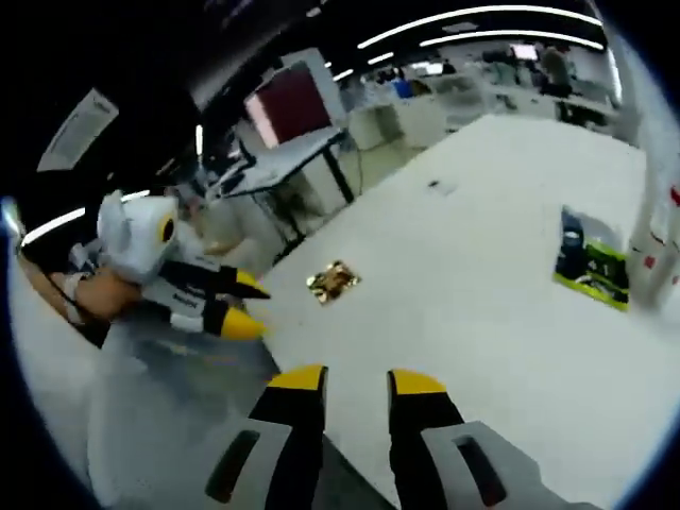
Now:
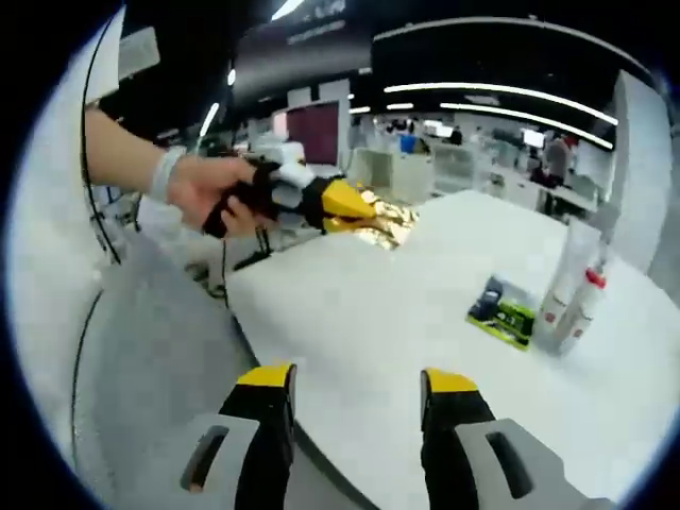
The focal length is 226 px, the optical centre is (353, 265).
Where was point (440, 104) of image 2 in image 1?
[420, 44]
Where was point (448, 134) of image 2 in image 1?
[440, 69]
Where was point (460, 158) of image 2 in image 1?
[463, 87]
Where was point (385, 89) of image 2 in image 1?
[358, 46]
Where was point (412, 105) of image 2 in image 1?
[393, 53]
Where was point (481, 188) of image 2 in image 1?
[495, 112]
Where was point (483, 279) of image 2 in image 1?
[555, 215]
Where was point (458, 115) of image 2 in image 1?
[442, 49]
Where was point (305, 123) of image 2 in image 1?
[278, 95]
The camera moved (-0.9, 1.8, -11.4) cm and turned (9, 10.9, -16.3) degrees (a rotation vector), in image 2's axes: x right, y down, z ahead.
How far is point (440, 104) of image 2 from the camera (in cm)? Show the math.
Match in image 1: (420, 44)
Lens distortion: too large to triangulate
Depth ≈ 389.0 cm
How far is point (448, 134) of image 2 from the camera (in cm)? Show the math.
Match in image 1: (440, 69)
Lens distortion: too large to triangulate
Depth ≈ 416.9 cm
